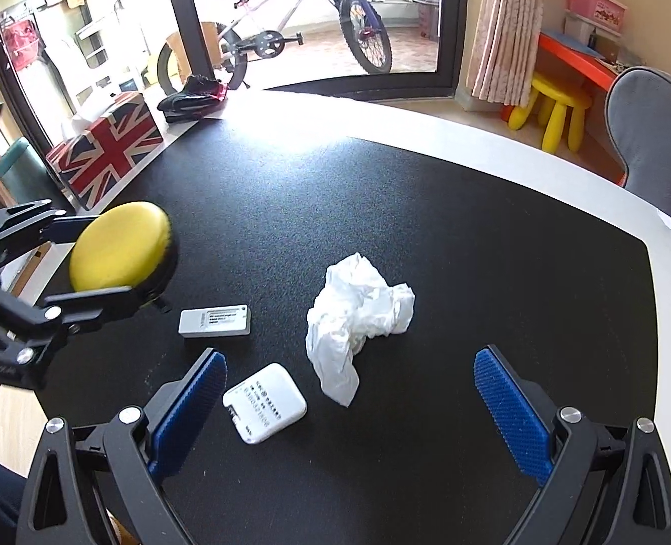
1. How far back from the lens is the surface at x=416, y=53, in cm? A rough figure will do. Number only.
157
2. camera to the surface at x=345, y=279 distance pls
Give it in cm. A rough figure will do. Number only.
19
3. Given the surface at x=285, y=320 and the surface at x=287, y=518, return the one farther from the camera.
surface at x=285, y=320
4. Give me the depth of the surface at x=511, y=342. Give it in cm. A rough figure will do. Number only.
19
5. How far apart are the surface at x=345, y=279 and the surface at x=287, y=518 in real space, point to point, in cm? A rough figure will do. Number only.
15
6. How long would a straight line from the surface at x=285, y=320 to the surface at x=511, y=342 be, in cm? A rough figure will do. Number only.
16
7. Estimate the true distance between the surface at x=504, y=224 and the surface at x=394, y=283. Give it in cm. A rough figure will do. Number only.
12
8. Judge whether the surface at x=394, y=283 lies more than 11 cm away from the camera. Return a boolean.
True
